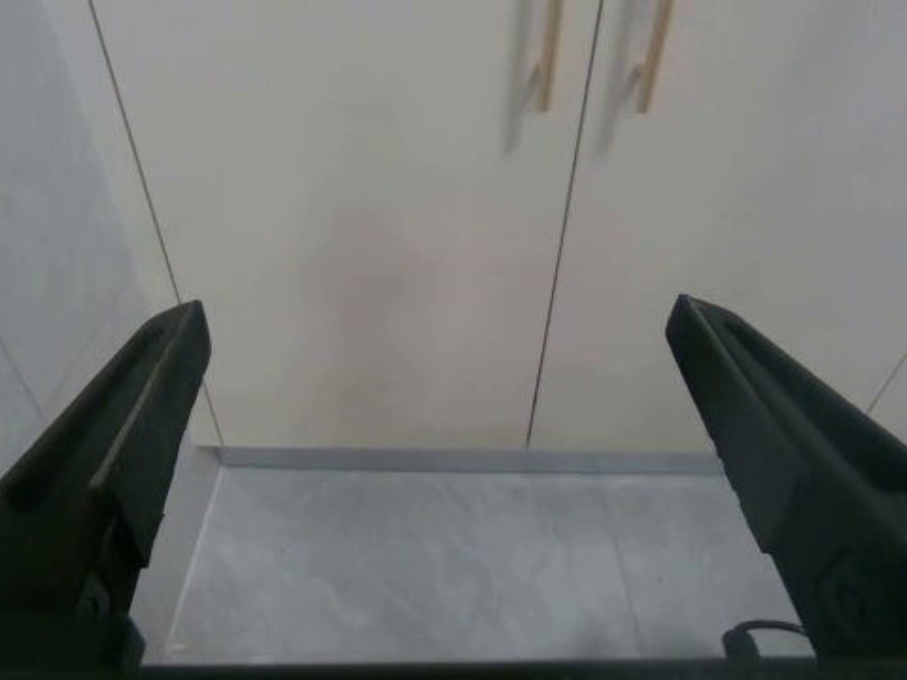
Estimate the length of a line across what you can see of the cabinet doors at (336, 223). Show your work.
True span ≈ 38.8 cm
Endpoints: (163, 223), (560, 223)
Span in the image = 560 - 163 = 397 px
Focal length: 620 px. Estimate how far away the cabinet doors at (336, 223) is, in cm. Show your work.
Distance from the camera = focal length × true span / span in the image = 620 × 38.8 / 397 = 60.6 cm
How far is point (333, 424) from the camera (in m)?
0.79
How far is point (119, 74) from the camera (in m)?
0.51
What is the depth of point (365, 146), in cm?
55.3
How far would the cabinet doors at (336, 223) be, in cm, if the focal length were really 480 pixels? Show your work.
Distance from the camera = focal length × true span / span in the image = 480 × 38.8 / 397 = 46.9 cm
